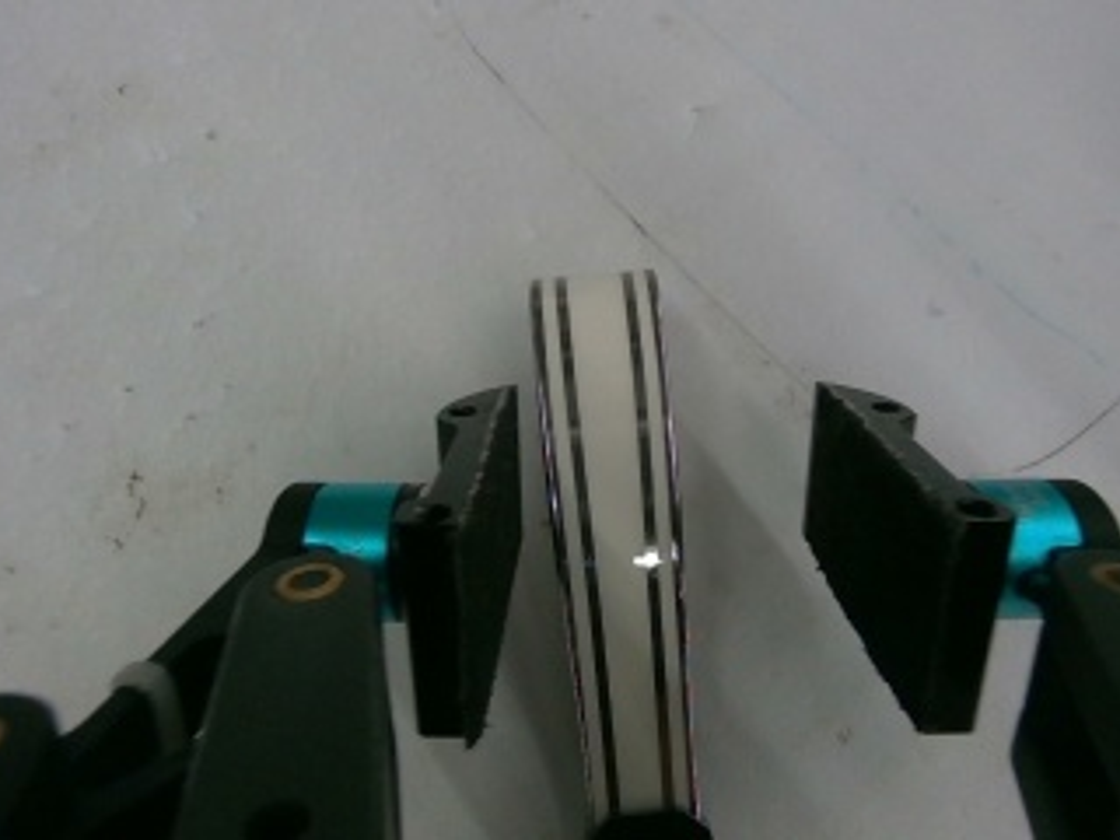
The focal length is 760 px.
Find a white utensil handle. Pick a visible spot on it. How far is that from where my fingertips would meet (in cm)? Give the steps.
Where the fingertips would meet: pixel (647, 463), depth ≈ 11.2 cm
White utensil handle: pixel (607, 400), depth ≈ 9.7 cm
Ahead = object depth - fingertip depth = 9.7 - 11.2 = -1.5 cm
Right of the fingertips ≈ -0.6 cm
Down from the fingertips ≈ -0.9 cm
Distance = sqrt(ahead^2 + right^2 + down^2) = sqrt((-1.5)^2 + (-0.6)^2 + (-0.9)^2) = 1.8 cm
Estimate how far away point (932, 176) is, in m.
0.13
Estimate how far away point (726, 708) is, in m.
0.11
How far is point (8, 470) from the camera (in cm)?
11.9
